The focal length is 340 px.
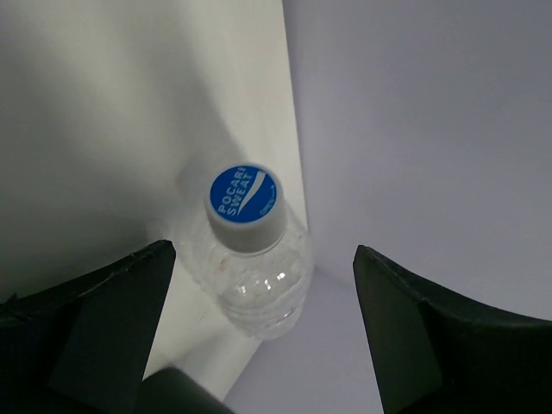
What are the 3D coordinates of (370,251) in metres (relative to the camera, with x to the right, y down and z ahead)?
(0.036, 0.016, 0.130)

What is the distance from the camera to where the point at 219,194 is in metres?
0.122

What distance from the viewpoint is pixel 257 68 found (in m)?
0.143

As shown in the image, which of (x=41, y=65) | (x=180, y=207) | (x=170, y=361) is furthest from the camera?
(x=170, y=361)

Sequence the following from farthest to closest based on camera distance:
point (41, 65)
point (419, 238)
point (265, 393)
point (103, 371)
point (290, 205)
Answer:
point (265, 393)
point (290, 205)
point (419, 238)
point (103, 371)
point (41, 65)

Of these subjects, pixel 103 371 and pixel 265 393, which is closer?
pixel 103 371

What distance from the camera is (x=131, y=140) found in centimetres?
10.0

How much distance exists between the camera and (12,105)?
0.222 feet

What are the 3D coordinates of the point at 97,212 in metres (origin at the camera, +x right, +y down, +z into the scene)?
(-0.055, 0.001, 0.103)

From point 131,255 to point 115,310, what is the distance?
2.7 centimetres

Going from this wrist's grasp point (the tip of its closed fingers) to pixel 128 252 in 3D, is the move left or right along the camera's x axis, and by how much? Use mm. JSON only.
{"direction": "left", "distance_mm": 51}

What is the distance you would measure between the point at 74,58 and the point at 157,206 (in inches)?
2.53

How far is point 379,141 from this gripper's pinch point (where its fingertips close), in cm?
9.7

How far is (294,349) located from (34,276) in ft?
2.452

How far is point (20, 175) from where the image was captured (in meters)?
0.076

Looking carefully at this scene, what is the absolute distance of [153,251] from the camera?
0.128 meters

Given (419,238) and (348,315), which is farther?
(348,315)

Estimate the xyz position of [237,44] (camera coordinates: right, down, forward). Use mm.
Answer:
(-14, -60, 122)

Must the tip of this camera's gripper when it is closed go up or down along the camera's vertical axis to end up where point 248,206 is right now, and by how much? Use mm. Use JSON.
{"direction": "up", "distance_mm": 18}

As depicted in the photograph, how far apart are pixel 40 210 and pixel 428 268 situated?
345 millimetres

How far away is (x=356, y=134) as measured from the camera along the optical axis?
201 millimetres

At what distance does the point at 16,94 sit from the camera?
6.7 cm

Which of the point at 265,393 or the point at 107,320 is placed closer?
the point at 107,320

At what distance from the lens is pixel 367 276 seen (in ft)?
0.412

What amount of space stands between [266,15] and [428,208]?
16.6 cm

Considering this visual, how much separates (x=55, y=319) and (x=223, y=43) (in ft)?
0.312

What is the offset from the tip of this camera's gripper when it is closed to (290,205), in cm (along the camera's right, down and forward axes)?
(1.9, -2.1, 16.8)
